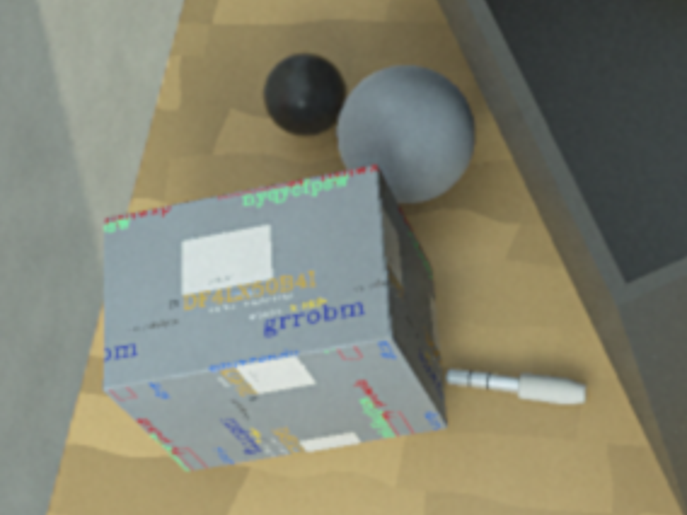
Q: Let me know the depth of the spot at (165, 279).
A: approx. 65.8 cm
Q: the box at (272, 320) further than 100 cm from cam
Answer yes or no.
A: no
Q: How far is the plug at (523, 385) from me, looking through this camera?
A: approx. 68.7 cm
